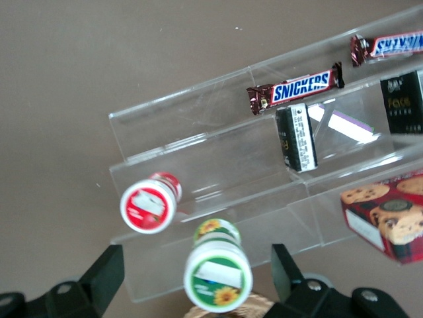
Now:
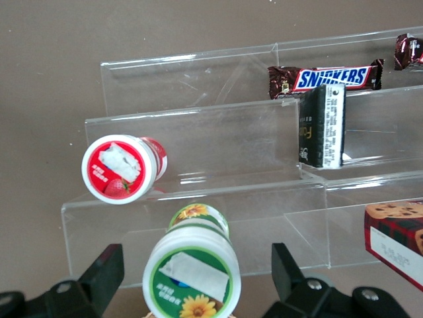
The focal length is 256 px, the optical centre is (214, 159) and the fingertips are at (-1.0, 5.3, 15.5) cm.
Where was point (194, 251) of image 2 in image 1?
[215, 259]
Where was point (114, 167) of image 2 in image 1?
[144, 207]
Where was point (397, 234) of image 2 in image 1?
[361, 214]
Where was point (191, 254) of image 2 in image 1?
[213, 261]
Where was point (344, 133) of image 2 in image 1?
[312, 140]
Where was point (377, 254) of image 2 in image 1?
[353, 230]
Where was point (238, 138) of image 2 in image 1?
[233, 157]
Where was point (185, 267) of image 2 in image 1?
[211, 270]
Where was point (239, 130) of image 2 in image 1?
[233, 150]
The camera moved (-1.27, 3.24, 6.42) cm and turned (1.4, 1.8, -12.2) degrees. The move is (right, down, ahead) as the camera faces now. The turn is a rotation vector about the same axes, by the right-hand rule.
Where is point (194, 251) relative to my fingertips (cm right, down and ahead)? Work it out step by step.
Same point in image 1: (215, 259)
Lens distortion: small, but the parallax is too slight for a reliable depth
Depth by eye ≈ 13.7 cm
Right of the camera = (x - centre x) * depth / focal length = (194 - 214) * 13.7 / 256 = -1.1 cm
Down from the camera = (y - centre y) * depth / focal length = (251 - 159) * 13.7 / 256 = 4.9 cm
Offset = (right, down, depth) - fingertips = (-1.1, 4.9, 13.7) - (-1.0, 5.3, 15.5) = (-0.1, -0.4, -1.8) cm
Between the fingers? yes
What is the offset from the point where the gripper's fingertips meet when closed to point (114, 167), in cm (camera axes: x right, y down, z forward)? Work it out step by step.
Same point in image 1: (144, 207)
Lens distortion: small
Without the rotation = (144, 207) rotated by (-1.4, -1.8, 12.2) degrees = (126, 197)
Shift in y = 197 - 167 = 30 px
Pixels from centre = 197 - 159 = 38 px
Depth = (focal length * move down - pixels from centre * move ahead) / shift = (256 * 3.24 - 38 * 6.42) / 30 = (829.44 - 243.96) / 30 = 585.48 / 30 = 19.5 cm
Right of the camera = (x - centre x) * depth / focal length = (114 - 214) * 19.5 / 256 = -7.6 cm
Down from the camera = (y - centre y) * depth / focal length = (167 - 159) * 19.5 / 256 = 0.6 cm
Offset = (right, down, depth) - fingertips = (-7.6, 0.6, 19.5) - (-1.0, 5.3, 15.5) = (-6.6, -4.7, 4.0) cm
Between the fingers? no
